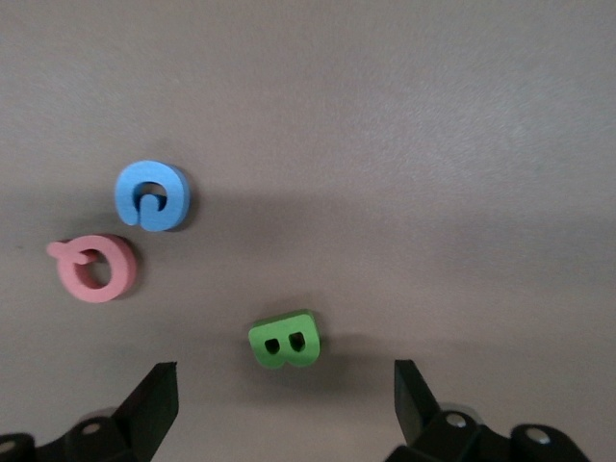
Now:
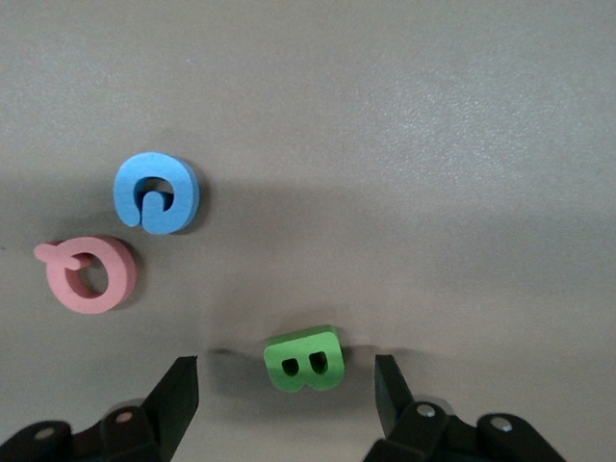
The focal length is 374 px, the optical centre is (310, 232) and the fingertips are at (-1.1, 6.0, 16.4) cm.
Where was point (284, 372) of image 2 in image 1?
[267, 351]
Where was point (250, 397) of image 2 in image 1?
[239, 376]
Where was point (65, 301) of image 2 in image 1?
[74, 292]
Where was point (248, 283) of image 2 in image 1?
[235, 273]
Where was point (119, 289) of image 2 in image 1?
[121, 280]
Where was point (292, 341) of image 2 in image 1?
[273, 323]
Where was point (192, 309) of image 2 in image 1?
[186, 297]
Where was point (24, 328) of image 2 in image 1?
[38, 317]
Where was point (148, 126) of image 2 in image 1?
[144, 138]
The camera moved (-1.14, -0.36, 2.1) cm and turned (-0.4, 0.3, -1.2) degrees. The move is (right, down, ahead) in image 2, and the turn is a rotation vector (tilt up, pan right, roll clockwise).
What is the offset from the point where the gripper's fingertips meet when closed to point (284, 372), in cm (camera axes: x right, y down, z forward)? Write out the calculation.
Match in image 1: (267, 351)
Lens distortion: small
With the camera's turn undone = (267, 351) rotated by (0.4, -0.3, 1.2) degrees = (263, 347)
Shift in y = 347 − 372 = -25 px
Pixels from centre = 347 − 232 = 115 px
Depth = (focal length × move down − pixels from centre × move ahead) ÷ shift = (374 × (-0.36) − 115 × 2.1) ÷ (-25) = (-134.64 − 241.5) ÷ (-25) = -376.14 ÷ (-25) = 15.0 cm
Right of the camera = (x − centre x) × depth ÷ focal length = (284 − 310) × 15.0 ÷ 374 = -1.0 cm
Down from the camera = (y − centre y) × depth ÷ focal length = (372 − 232) × 15.0 ÷ 374 = 5.6 cm
From the fingertips = (right, down, depth) − fingertips = (-1.0, 5.6, 15.0) − (-1.1, 6.0, 16.4) = (0.1, -0.4, -1.4) cm
Is that point where the fingertips would close? yes
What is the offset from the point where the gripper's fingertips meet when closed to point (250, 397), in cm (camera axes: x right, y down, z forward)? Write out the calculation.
Match in image 1: (239, 376)
Lens distortion: small
With the camera's turn undone = (239, 376) rotated by (0.4, -0.3, 1.2) degrees = (234, 372)
Shift in y = 372 − 397 = -25 px
Pixels from centre = 372 − 232 = 140 px
Depth = (focal length × move down − pixels from centre × move ahead) ÷ shift = (374 × (-0.36) − 140 × 2.1) ÷ (-25) = (-134.64 − 294) ÷ (-25) = -428.64 ÷ (-25) = 17.1 cm
Right of the camera = (x − centre x) × depth ÷ focal length = (250 − 310) × 17.1 ÷ 374 = -2.7 cm
Down from the camera = (y − centre y) × depth ÷ focal length = (397 − 232) × 17.1 ÷ 374 = 7.5 cm
From the fingertips = (right, down, depth) − fingertips = (-2.7, 7.5, 17.1) − (-1.1, 6.0, 16.4) = (-1.6, 1.5, 0.7) cm
Is that point where the fingertips would close? maybe
